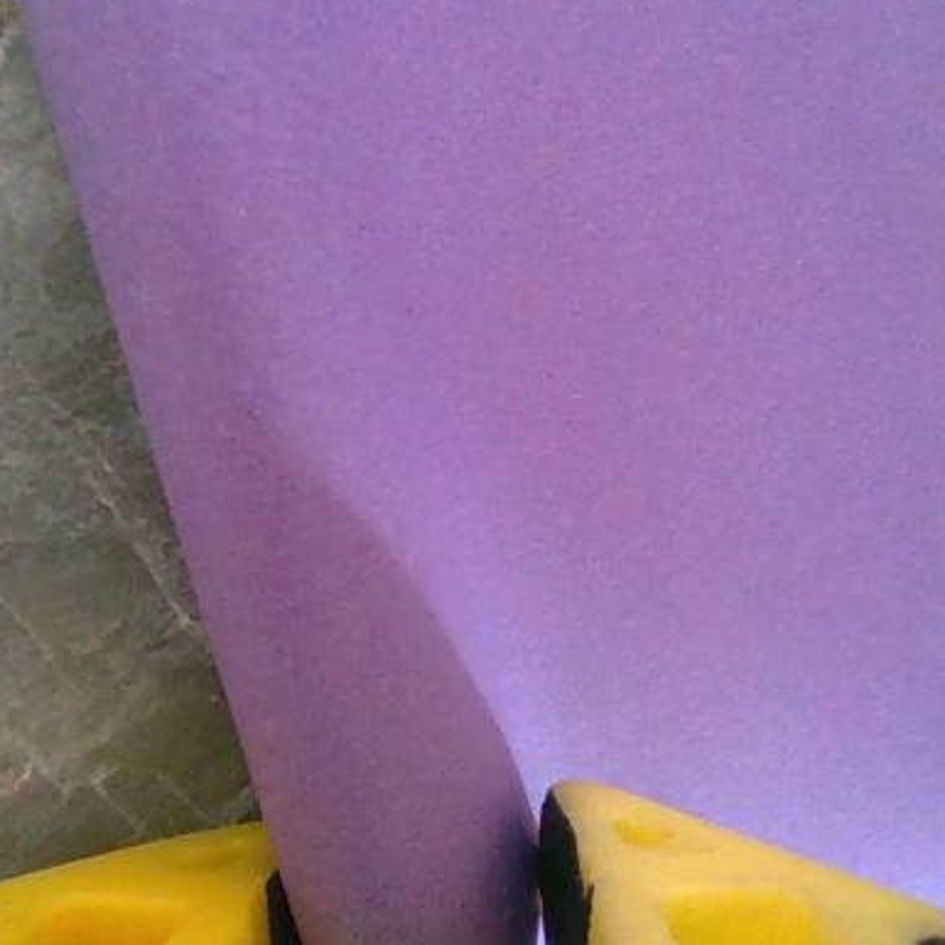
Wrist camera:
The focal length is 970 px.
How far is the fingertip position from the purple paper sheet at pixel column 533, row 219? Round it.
About 0.06 m.
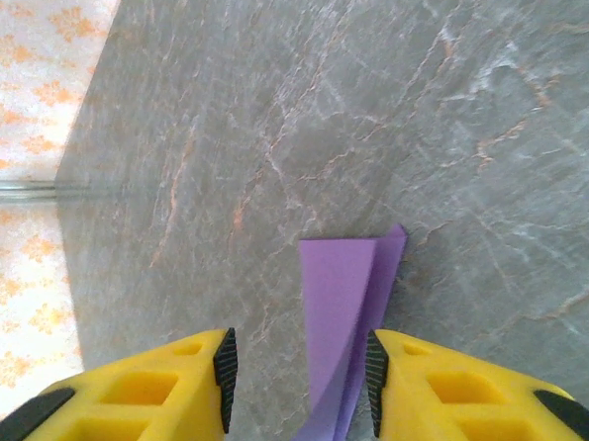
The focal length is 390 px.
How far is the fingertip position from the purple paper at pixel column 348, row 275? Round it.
About 0.13 m.
